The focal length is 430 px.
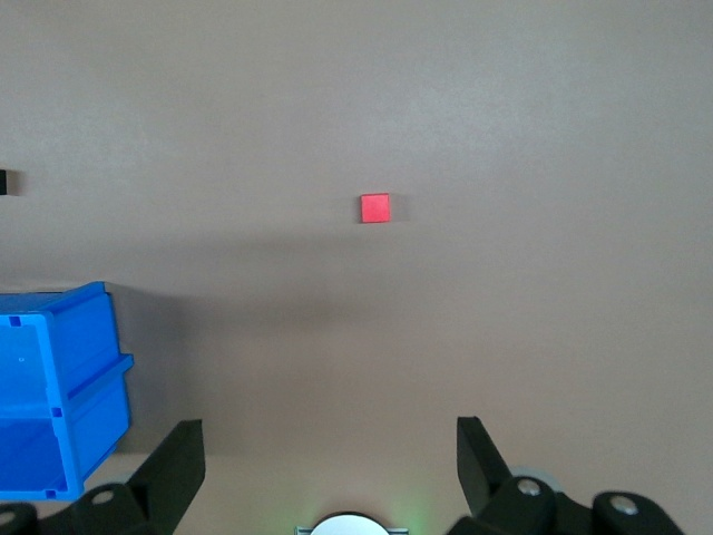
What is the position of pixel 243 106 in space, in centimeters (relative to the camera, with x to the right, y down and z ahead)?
(-15.2, -21.3, 56.2)

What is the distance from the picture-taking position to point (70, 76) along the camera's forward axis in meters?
0.569

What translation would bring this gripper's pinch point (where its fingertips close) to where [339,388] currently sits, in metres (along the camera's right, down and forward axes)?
(-0.019, 0.120, 0.486)

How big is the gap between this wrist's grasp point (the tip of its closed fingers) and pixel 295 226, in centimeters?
45.4

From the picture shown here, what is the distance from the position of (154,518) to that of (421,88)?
0.536 meters

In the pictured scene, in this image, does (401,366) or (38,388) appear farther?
(38,388)

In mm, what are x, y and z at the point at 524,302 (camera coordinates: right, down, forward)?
(229, 46, 598)

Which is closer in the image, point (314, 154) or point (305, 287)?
point (314, 154)

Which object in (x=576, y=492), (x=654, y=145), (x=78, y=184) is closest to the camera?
(x=654, y=145)

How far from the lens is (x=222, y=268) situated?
0.618 metres

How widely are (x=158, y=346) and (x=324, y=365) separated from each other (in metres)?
0.256

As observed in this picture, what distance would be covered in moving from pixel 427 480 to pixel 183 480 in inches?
24.76

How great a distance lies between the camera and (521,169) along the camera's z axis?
1.825 ft

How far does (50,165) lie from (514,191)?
0.639m

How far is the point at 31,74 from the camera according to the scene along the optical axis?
0.572m

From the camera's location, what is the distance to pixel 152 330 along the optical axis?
64.9 centimetres

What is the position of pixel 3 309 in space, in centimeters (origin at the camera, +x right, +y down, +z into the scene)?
(-44.3, 5.0, 53.2)

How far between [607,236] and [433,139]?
26.5cm

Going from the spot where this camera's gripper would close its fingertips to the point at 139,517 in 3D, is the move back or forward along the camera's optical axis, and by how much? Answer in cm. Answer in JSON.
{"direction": "back", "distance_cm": 7.1}

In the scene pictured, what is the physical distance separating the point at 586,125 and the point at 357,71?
29.7 centimetres

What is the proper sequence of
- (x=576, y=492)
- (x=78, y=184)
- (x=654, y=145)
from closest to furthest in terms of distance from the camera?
(x=654, y=145), (x=78, y=184), (x=576, y=492)

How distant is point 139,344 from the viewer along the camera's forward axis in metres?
0.657

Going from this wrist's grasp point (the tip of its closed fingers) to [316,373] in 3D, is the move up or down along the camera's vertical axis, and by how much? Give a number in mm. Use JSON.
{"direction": "down", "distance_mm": 97}

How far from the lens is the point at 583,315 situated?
59.6 centimetres

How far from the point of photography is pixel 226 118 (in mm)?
568

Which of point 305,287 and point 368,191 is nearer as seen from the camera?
point 368,191

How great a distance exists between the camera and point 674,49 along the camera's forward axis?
0.511 m
